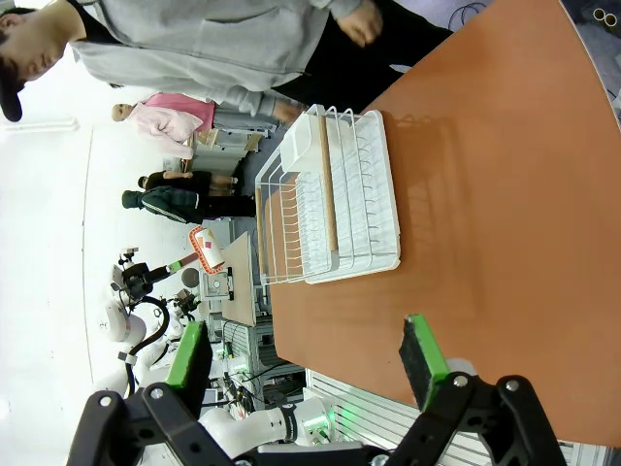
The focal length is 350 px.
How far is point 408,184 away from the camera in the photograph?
2.092 ft

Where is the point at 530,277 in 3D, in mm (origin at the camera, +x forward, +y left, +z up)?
(392, -283, -48)

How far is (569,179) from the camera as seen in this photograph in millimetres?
332

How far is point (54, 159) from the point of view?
3.104 metres

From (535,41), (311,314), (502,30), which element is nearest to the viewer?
(535,41)

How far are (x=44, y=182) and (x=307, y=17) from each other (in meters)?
3.736

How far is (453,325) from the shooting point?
1.736 feet

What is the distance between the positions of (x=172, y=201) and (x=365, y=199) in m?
2.533

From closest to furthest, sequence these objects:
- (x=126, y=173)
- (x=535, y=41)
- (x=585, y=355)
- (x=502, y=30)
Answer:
(x=585, y=355), (x=535, y=41), (x=502, y=30), (x=126, y=173)

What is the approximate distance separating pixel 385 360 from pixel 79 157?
12.763 feet

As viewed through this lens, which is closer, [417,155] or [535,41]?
[535,41]

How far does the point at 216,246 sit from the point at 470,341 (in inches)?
27.33

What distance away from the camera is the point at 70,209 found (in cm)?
310.7

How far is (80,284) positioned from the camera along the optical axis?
3026 millimetres

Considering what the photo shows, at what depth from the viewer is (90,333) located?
298.3 centimetres

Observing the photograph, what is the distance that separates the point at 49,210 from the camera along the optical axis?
3.006 m

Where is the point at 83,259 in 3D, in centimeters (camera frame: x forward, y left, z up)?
(309.1, 233.9, -20.4)

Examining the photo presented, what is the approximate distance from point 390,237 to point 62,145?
4014 mm

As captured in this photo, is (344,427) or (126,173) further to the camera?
(126,173)

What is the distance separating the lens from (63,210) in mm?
3077

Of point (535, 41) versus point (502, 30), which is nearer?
point (535, 41)

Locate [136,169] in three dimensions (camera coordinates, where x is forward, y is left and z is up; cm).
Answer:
(348.2, 192.0, 77.3)

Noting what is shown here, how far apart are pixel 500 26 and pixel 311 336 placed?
986mm
